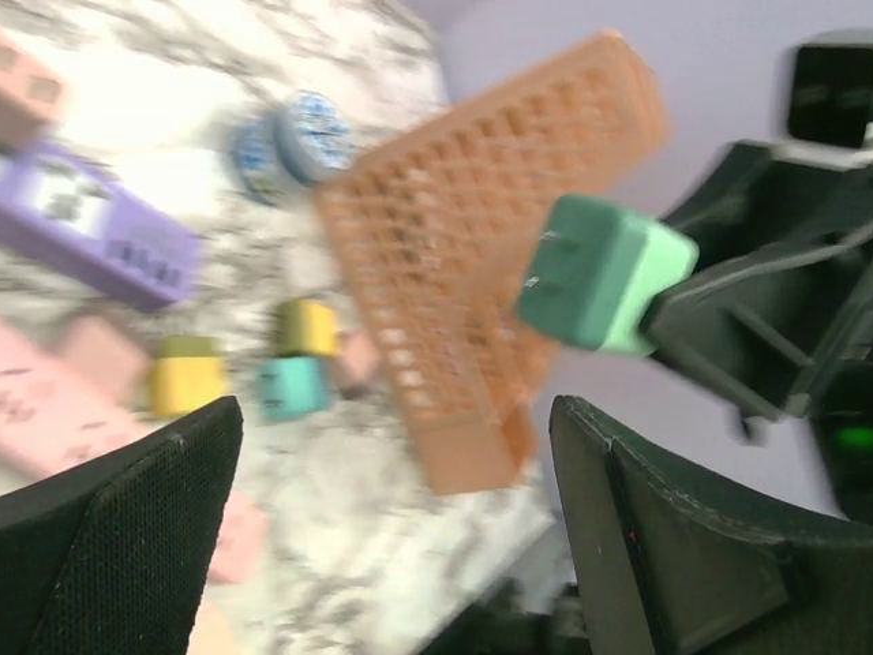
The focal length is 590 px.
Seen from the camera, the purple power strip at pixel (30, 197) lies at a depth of 0.279 m.
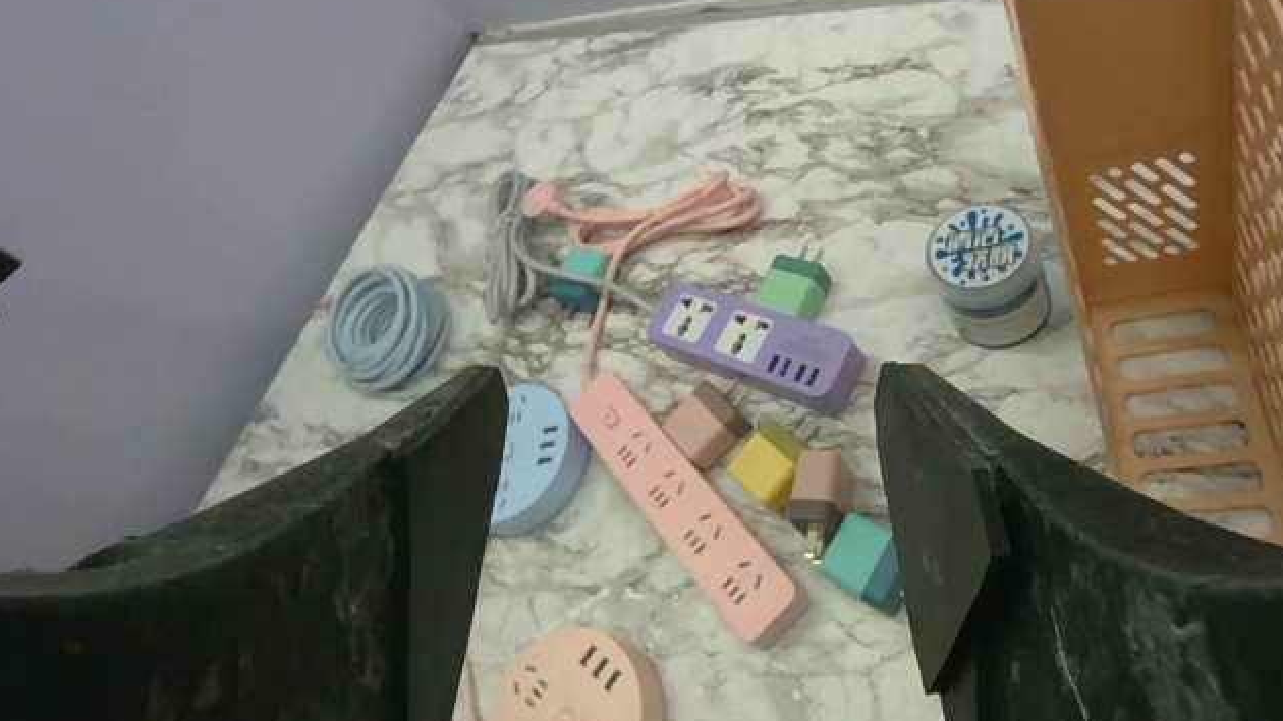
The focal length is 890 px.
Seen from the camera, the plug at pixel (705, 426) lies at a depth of 0.587 m.
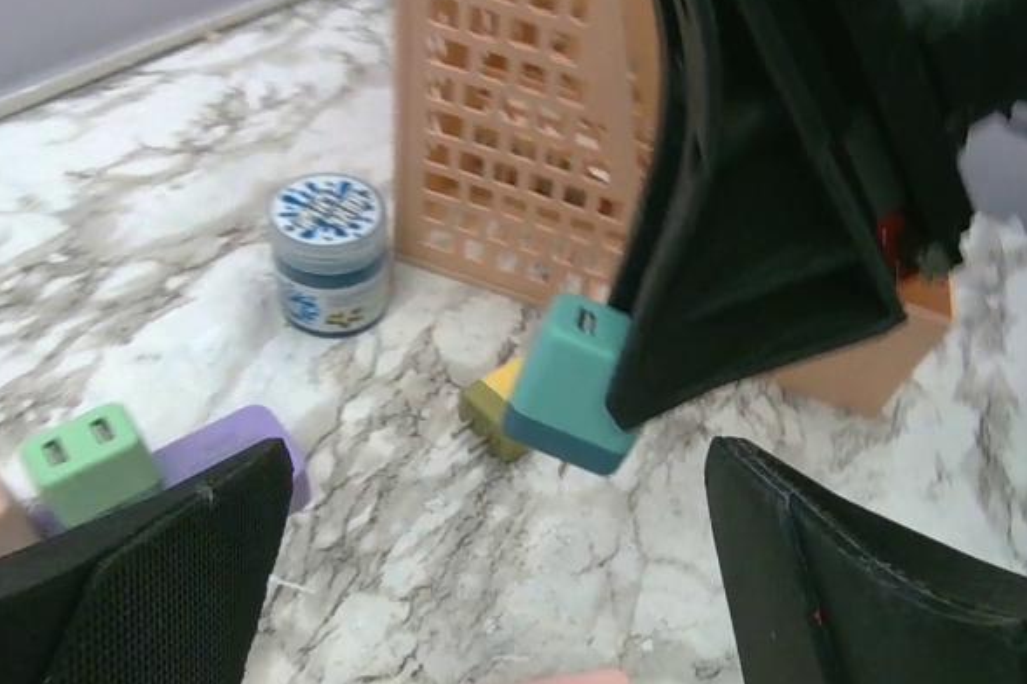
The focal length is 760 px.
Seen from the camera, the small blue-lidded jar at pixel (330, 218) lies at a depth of 0.406 m.
